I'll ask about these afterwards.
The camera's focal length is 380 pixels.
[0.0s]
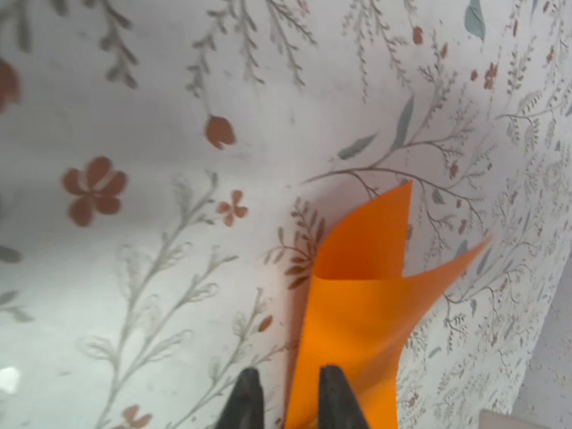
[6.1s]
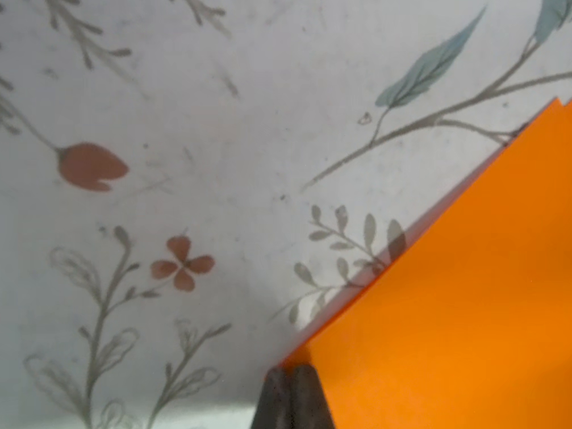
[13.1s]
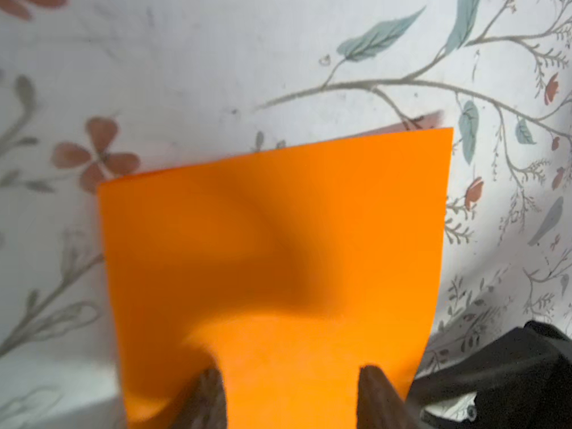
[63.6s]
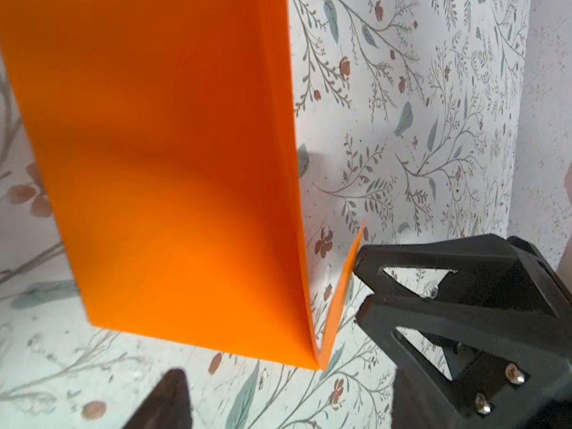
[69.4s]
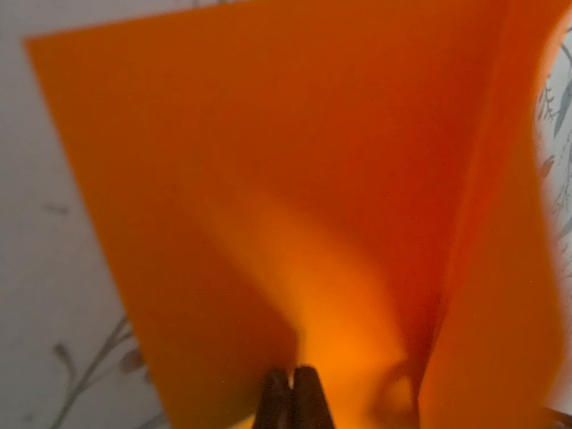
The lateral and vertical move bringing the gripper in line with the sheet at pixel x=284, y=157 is 0.1 cm to the left and 5.9 cm up.
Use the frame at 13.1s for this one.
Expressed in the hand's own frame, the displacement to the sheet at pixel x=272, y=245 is 0.5 cm to the left, 3.2 cm up and 1.3 cm forward.
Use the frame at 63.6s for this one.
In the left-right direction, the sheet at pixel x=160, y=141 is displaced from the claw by 3.9 cm to the left.
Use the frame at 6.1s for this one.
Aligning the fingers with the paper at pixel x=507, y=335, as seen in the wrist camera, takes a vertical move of 0.1 cm up.
